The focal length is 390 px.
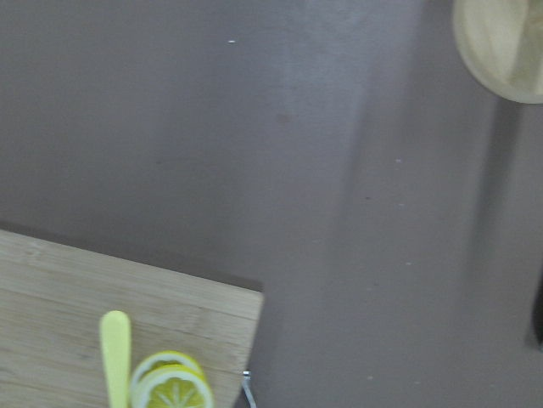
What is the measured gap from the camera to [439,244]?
349mm

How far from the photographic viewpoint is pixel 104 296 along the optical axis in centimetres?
31.2

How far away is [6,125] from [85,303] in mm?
162

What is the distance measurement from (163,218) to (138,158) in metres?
0.06

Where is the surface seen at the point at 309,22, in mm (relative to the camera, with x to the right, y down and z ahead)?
(33, -161, 350)

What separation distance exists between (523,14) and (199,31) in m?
0.29

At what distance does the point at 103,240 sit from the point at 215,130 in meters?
0.13

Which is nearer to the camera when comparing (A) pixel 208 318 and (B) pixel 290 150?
(A) pixel 208 318

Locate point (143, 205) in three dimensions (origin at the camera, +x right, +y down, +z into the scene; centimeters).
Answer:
(-10.9, 0.2, 33.2)

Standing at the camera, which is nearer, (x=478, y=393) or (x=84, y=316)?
(x=84, y=316)

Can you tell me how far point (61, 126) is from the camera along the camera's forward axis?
32.9cm

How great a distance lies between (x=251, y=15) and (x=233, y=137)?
0.11 m

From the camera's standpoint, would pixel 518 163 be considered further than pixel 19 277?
Yes

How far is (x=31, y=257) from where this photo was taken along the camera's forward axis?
0.31 meters

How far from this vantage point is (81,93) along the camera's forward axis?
1.089ft

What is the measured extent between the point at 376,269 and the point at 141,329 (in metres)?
0.20

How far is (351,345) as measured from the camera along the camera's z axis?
1.110ft

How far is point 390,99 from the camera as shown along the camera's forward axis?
0.35 metres

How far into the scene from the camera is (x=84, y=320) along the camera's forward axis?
31.1 cm

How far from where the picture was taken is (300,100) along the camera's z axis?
1.135ft

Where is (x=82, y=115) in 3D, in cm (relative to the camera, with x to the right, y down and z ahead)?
(-16.0, -7.4, 33.1)
